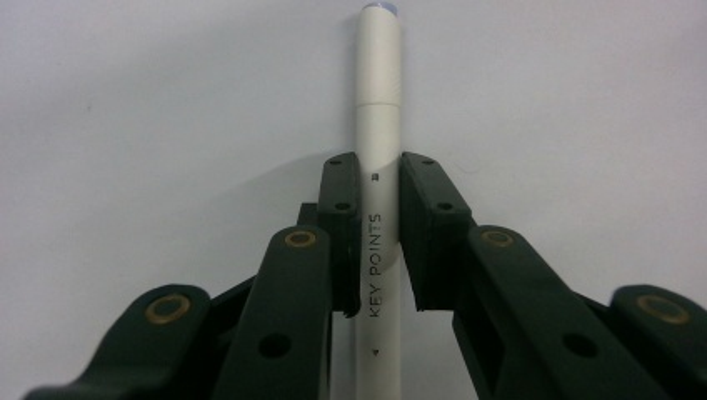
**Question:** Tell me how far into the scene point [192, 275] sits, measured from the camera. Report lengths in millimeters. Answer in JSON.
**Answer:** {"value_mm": 112}

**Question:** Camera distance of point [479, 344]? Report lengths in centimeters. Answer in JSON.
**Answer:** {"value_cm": 7.2}

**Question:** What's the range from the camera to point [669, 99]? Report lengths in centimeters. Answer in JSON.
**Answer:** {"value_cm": 11.4}

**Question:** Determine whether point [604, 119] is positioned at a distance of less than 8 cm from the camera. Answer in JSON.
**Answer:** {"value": false}

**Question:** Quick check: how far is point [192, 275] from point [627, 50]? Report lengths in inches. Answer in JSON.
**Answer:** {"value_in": 6.1}

